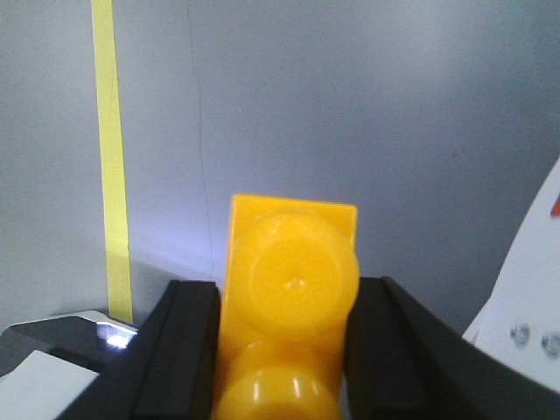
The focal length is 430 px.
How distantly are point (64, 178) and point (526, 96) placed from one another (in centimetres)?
120.1

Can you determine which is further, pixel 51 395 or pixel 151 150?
pixel 151 150

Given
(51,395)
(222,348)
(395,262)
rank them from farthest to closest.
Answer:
(395,262) → (51,395) → (222,348)

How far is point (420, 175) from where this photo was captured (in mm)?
1085

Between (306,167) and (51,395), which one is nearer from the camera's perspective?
(51,395)

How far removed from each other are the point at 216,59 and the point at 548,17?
888mm

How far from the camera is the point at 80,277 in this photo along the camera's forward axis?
1089 millimetres

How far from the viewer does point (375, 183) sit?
108.2 cm

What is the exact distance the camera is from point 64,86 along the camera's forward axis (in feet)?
3.779

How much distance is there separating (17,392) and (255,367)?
2.699ft

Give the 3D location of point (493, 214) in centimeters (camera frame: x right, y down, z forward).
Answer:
(52.3, 3.9, 106.8)

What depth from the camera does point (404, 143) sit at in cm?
109.9

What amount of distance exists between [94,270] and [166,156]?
13.22 inches

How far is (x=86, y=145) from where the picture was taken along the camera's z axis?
44.67 inches

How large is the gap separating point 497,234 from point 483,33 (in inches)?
20.92

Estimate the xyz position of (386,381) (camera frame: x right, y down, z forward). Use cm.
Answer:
(2.1, 3.6, 8.5)

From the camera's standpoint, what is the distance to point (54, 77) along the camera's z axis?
115.4 centimetres

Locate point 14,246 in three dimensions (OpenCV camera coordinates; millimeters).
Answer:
(-660, 119, 1102)

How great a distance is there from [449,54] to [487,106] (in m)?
0.168

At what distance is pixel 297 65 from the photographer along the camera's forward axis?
1135 millimetres

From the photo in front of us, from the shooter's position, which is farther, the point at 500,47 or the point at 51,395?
the point at 500,47

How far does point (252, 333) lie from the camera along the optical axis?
0.341ft

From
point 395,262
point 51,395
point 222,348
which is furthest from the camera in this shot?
point 395,262
